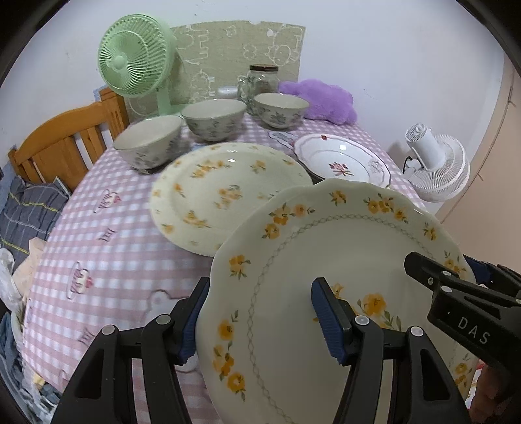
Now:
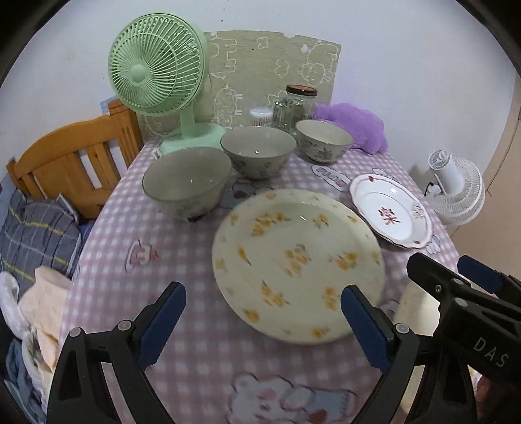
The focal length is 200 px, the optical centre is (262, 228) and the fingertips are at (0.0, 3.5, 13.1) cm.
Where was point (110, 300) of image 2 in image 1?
[77, 236]
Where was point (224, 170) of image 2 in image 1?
[173, 126]
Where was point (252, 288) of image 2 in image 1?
[178, 211]
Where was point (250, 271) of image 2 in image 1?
[182, 202]
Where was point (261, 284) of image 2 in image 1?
[188, 212]
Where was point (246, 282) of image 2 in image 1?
[173, 206]
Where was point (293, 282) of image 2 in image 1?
[219, 212]
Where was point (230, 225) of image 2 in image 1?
[173, 168]
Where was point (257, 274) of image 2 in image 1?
[188, 204]
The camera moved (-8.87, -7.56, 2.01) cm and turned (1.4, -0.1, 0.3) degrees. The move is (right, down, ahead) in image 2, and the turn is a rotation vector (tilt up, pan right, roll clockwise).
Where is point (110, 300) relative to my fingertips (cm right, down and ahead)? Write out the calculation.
In image 1: (77, 236)
Lens distortion: too large to triangulate
Estimated depth ≈ 19.2 cm
Right of the camera ≈ -19.8 cm
Down from the camera ≈ 9.5 cm
From the fingertips = (right, down, depth) − fingertips = (-19.8, 9.5, 19.2) − (0.0, 3.5, 13.1) = (-19.8, 6.0, 6.1) cm
Would closing now pinch that exact spot? no
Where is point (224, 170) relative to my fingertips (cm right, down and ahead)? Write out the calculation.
In image 1: (173, 126)
Lens distortion: too large to triangulate
Estimated depth ≈ 26.4 cm
Right of the camera ≈ -5.2 cm
Down from the camera ≈ -7.9 cm
From the fingertips = (right, down, depth) − fingertips = (-5.2, -7.9, 26.4) − (0.0, 3.5, 13.1) = (-5.2, -11.4, 13.3) cm
Would closing now pinch that exact spot? no
